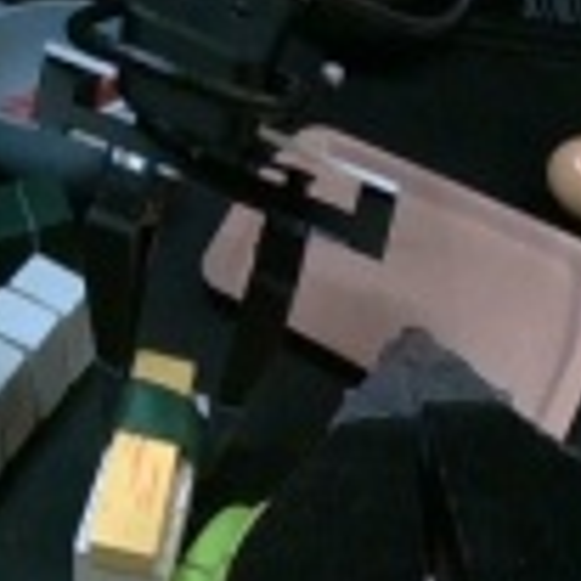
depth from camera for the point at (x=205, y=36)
33.6 centimeters.
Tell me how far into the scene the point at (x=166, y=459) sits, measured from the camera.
40.2 centimeters.
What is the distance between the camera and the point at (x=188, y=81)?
33.8 centimeters.
